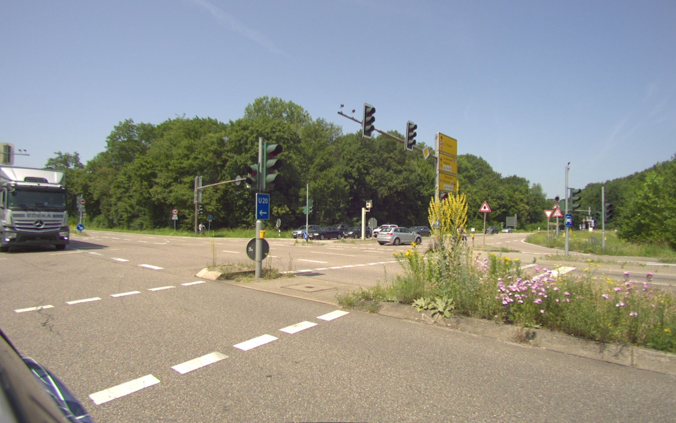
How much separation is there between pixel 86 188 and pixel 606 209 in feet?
300

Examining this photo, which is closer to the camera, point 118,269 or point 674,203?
point 118,269

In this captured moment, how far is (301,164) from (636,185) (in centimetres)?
4271

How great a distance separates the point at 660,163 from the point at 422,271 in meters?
32.0

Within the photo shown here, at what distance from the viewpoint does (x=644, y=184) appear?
30.4 m

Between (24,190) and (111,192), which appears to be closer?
(24,190)

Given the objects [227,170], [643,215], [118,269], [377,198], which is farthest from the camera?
[377,198]

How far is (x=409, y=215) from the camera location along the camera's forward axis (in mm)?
75285

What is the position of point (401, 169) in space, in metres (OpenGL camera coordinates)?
(12.36, 7.17, -62.97)

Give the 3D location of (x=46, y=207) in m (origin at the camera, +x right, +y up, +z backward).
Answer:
(-13.17, 0.14, -16.17)

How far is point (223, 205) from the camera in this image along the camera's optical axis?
50.1m

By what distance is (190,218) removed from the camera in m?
46.7

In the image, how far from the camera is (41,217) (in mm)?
15960

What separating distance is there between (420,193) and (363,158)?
57.7ft

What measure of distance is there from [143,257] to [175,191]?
3728cm

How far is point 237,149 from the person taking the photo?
47.9 meters

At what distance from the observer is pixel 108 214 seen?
6952 centimetres

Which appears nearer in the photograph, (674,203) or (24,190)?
(24,190)

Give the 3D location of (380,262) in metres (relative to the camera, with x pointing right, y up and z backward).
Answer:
(1.88, -2.00, -13.91)

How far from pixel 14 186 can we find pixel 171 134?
1844 inches

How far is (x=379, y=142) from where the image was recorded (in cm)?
6156

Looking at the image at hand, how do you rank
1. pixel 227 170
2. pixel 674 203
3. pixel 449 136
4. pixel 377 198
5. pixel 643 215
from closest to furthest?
pixel 449 136 → pixel 674 203 → pixel 643 215 → pixel 227 170 → pixel 377 198

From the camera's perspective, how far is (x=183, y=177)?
52861mm
